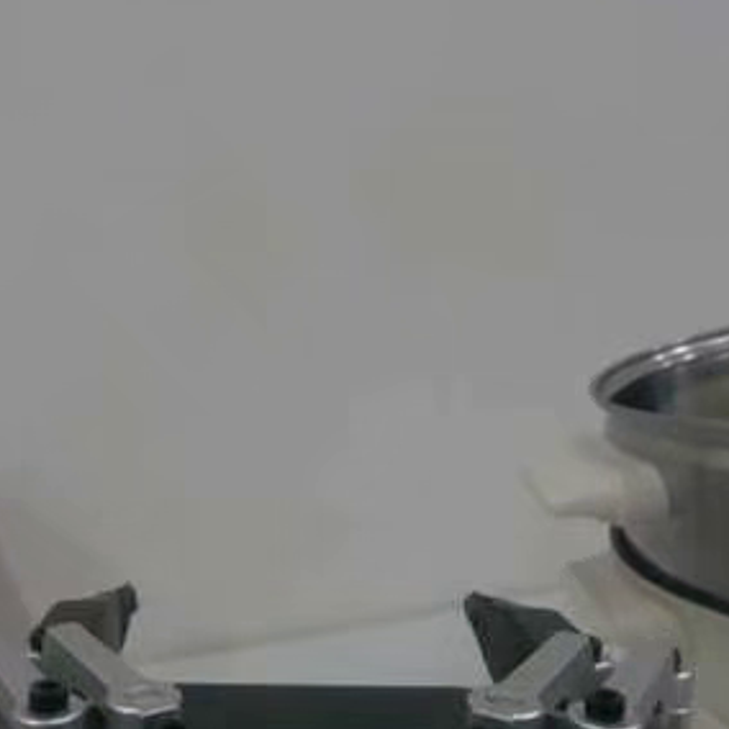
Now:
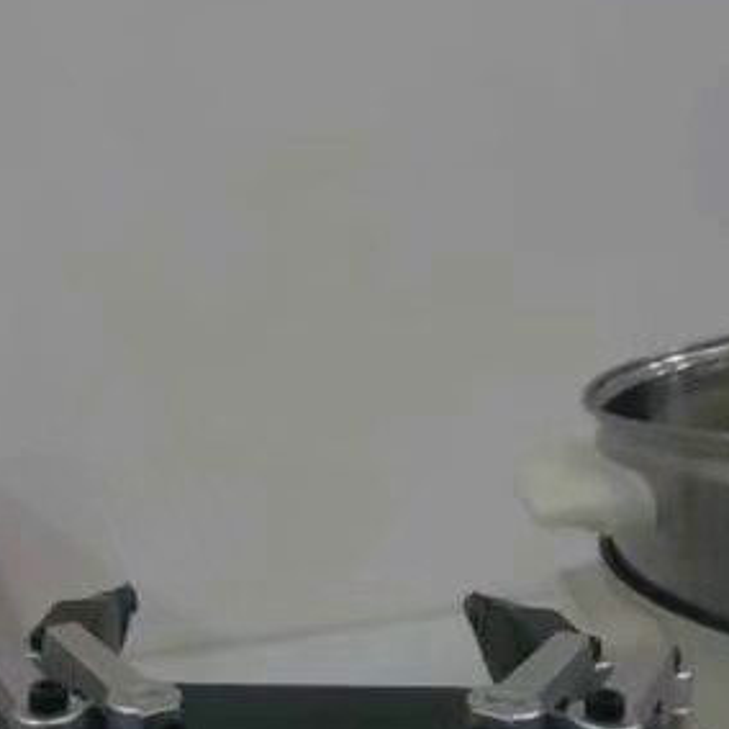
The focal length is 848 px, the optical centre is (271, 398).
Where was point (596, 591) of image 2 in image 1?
[607, 581]
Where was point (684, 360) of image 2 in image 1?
[689, 351]
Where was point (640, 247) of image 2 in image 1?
[640, 239]
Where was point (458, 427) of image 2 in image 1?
[463, 423]
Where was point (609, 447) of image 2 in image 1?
[618, 438]
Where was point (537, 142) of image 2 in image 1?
[535, 137]
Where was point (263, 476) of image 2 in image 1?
[270, 476]
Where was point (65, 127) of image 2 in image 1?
[65, 134]
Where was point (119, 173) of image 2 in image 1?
[120, 179]
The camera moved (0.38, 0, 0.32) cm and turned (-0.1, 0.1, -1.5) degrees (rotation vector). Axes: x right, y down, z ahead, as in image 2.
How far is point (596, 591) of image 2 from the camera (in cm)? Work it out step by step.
In image 1: (607, 581)
Lens distortion: small
With the camera's turn undone = (607, 581) rotated by (0.1, -0.1, 1.5) degrees = (600, 588)
Parallax in x = 600 - 596 = 4 px, too small to triangulate
Estimated depth ≈ 36.5 cm
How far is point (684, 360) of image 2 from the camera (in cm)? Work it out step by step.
In image 1: (689, 351)
Lens distortion: small
With the camera's turn undone = (689, 351) rotated by (0.1, -0.1, 1.5) degrees = (688, 360)
Parallax in x = 688 - 684 = 4 px, too small to triangulate
Estimated depth ≈ 43.5 cm
